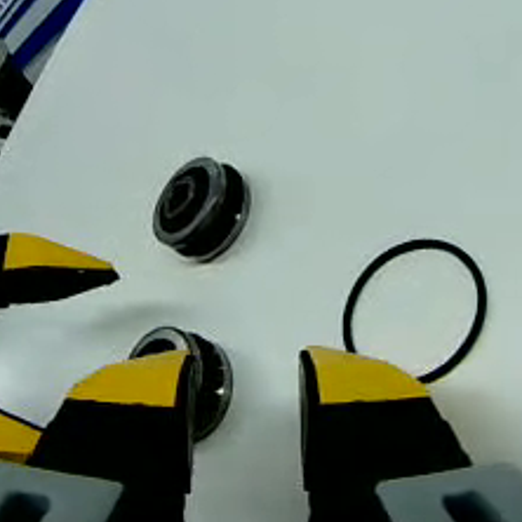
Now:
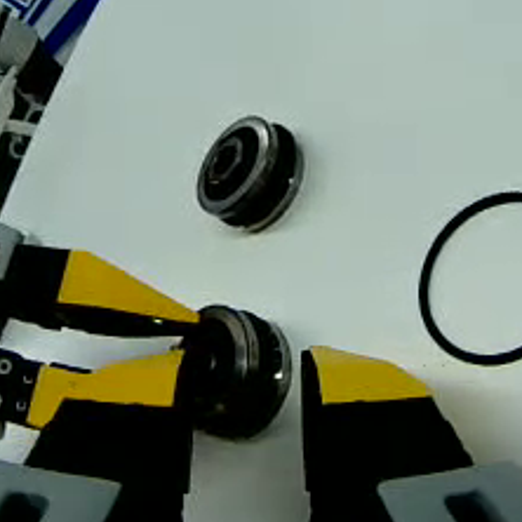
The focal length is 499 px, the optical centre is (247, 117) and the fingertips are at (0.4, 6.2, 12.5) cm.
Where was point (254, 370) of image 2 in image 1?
[199, 385]
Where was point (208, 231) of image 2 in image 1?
[161, 260]
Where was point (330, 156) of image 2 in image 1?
[274, 192]
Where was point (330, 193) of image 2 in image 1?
[273, 228]
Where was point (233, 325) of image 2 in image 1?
[181, 345]
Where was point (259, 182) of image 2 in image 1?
[209, 217]
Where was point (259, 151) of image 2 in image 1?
[210, 189]
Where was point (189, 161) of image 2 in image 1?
[147, 195]
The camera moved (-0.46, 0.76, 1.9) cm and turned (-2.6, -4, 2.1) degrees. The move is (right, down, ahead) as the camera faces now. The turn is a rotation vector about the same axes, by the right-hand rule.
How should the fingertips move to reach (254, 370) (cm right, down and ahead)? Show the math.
Same point in image 1: (199, 385)
Lens distortion: too large to triangulate
Depth by eye ≈ 12.8 cm
Right of the camera ≈ 0.2 cm
Down from the camera ≈ 7.1 cm
Offset = (right, down, depth) - fingertips = (0.2, 7.1, 12.8) - (0.4, 6.2, 12.5) = (-0.2, 0.9, 0.3) cm
Between the fingers? yes
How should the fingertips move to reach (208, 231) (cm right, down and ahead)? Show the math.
Same point in image 1: (161, 260)
Lens distortion: small
Corrected for the turn = (161, 260) rotated by (2.6, 4, -2.1) degrees = (202, 237)
Shift in x = 202 - 208 = -6 px, too small to triangulate
Depth by eye ≈ 21.1 cm
Right of the camera = (x - centre x) × depth / focal length = (208 - 247) × 21.1 / 499 = -1.6 cm
Down from the camera = (y - centre y) × depth / focal length = (231 - 117) × 21.1 / 499 = 4.8 cm
Offset = (right, down, depth) - fingertips = (-1.6, 4.8, 21.1) - (0.4, 6.2, 12.5) = (-2.0, -1.4, 8.6) cm
Between the fingers? no
